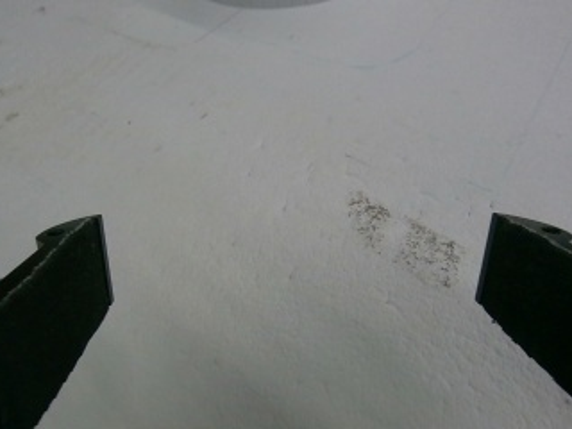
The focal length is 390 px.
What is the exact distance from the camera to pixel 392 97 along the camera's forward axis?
0.217 meters

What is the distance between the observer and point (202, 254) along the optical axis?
0.542 ft

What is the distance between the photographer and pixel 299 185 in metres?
0.184

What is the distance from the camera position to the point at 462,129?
0.649 feet

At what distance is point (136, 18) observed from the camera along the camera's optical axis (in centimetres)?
28.7

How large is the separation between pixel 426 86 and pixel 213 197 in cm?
13.2

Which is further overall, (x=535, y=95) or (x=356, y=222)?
(x=535, y=95)

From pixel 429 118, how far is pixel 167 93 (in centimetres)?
15.0

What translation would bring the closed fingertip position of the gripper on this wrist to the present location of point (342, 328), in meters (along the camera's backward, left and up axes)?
(-0.031, -0.022, -0.035)

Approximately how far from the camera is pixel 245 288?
155 millimetres

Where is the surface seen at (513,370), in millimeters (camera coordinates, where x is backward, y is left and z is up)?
(-133, -74, -51)

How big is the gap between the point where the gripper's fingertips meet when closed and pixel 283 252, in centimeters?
5.2

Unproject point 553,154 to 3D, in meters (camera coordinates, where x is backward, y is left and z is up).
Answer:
(-0.184, -0.119, 0.027)

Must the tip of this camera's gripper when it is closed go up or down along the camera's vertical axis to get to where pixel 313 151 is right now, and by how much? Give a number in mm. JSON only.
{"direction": "up", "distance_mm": 38}

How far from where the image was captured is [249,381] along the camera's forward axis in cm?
13.4

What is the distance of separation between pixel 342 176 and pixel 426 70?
0.307ft

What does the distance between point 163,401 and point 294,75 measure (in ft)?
0.610

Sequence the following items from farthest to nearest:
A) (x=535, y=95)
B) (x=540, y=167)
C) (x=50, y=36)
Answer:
(x=50, y=36), (x=535, y=95), (x=540, y=167)

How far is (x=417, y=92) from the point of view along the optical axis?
0.715 feet

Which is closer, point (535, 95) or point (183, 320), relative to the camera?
point (183, 320)

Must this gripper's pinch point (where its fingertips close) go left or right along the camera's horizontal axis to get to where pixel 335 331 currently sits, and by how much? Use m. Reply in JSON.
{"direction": "right", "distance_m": 0.019}

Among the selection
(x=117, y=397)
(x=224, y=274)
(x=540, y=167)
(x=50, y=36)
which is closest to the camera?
(x=117, y=397)

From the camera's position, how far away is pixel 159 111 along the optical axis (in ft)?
0.731

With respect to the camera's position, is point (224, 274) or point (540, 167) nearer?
point (224, 274)

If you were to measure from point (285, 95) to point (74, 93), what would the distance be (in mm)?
135

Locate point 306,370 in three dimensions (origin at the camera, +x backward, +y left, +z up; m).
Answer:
(-0.136, -0.007, -0.054)

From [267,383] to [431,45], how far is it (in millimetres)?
215
